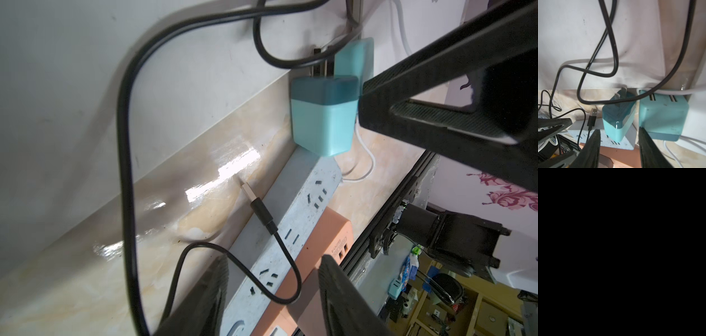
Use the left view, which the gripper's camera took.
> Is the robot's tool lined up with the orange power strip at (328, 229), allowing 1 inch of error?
no
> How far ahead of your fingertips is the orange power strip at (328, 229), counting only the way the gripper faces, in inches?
3 inches
